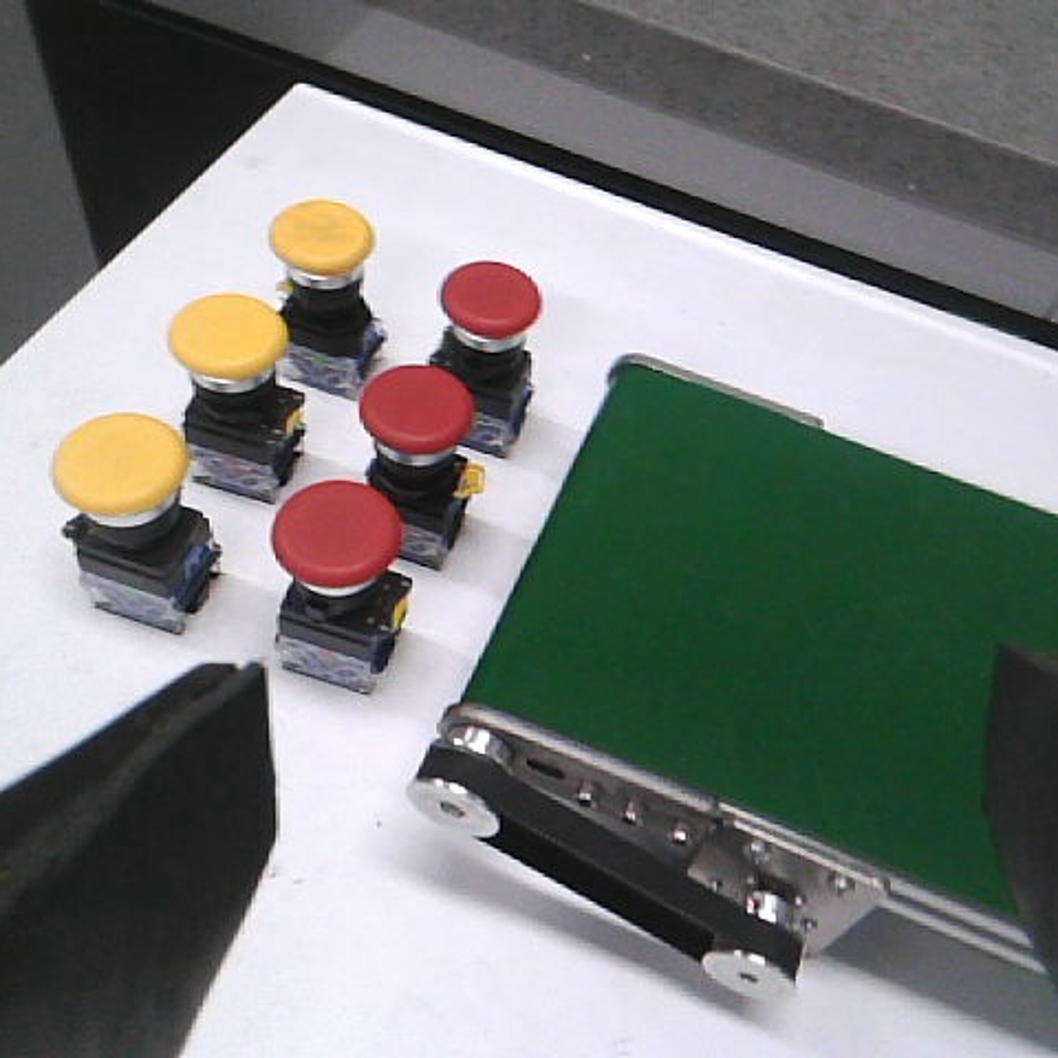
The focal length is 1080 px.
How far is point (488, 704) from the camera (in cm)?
30.6
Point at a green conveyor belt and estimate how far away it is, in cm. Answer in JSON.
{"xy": [849, 640], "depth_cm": 34.1}
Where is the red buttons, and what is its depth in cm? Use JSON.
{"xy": [419, 411], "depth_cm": 35.9}
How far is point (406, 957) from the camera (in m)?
0.33
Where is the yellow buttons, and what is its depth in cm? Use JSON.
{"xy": [228, 340], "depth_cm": 36.3}
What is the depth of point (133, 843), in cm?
7.9
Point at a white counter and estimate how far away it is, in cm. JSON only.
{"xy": [477, 929], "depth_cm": 33.5}
